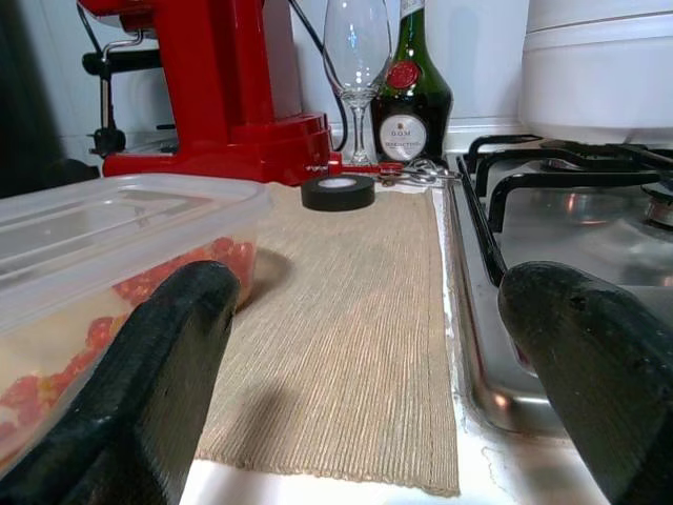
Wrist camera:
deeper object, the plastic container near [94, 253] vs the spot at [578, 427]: the plastic container near [94, 253]
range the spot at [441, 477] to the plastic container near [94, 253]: 5.0 inches
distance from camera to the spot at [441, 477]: 4.7 inches
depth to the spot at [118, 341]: 2.6 inches
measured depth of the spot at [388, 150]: 19.8 inches
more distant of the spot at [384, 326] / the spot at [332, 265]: the spot at [332, 265]
